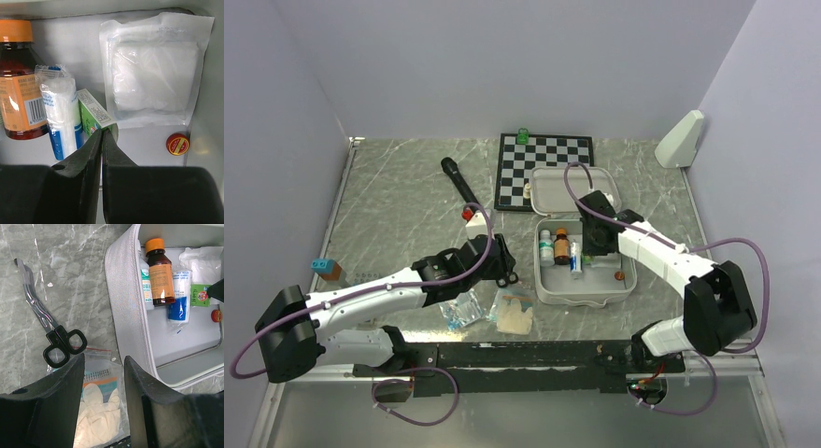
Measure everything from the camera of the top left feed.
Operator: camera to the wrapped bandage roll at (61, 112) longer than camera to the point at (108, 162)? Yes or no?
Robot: Yes
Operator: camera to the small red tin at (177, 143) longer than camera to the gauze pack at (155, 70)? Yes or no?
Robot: Yes
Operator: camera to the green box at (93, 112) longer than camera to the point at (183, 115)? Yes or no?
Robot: No
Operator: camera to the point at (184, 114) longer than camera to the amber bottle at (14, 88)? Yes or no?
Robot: Yes
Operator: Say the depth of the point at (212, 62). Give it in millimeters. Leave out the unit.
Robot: 154
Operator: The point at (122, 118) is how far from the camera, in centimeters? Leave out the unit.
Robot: 19.0
